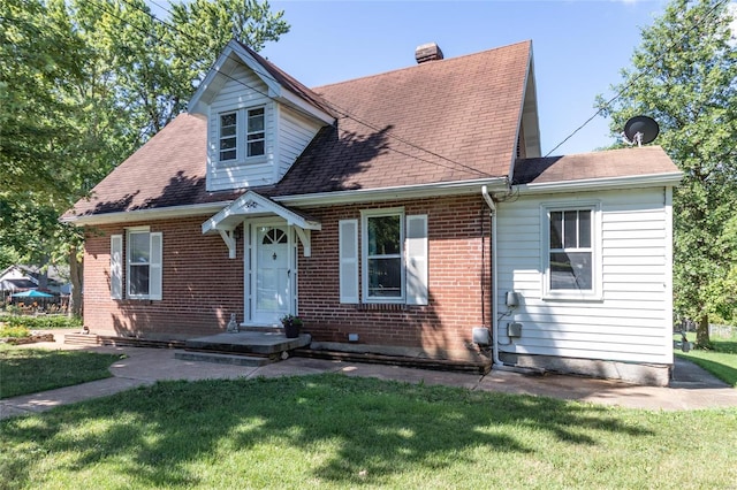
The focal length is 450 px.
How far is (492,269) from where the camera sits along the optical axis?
26.3 ft

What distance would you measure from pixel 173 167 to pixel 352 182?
632cm

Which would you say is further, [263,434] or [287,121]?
[287,121]

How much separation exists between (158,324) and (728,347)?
78.1ft

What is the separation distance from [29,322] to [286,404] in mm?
15984

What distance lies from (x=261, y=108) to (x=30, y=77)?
14.0 feet

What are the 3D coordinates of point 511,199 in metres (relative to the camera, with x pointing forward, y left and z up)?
(8.05, -2.56, 0.81)

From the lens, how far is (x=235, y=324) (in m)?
9.97

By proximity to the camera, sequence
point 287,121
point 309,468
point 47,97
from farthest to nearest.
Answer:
point 287,121, point 47,97, point 309,468

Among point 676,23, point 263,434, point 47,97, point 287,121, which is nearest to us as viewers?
point 263,434

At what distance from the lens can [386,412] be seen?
17.2 ft

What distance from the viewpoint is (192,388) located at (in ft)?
20.8

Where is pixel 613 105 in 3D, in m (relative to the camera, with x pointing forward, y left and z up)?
(23.70, -12.85, 7.35)

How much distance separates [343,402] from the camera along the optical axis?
5605 millimetres

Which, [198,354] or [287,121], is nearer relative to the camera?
[198,354]

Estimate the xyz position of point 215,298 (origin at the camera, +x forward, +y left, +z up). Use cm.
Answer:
(1044, 353, -124)

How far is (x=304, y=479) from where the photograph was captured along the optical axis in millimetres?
3641

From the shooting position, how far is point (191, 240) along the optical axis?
10828 mm

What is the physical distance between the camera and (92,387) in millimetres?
6680

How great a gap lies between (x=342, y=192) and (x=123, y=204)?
6.44 meters

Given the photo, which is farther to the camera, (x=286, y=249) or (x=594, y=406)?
(x=286, y=249)

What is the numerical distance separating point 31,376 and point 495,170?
8331 mm

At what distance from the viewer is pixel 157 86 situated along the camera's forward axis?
21828 mm
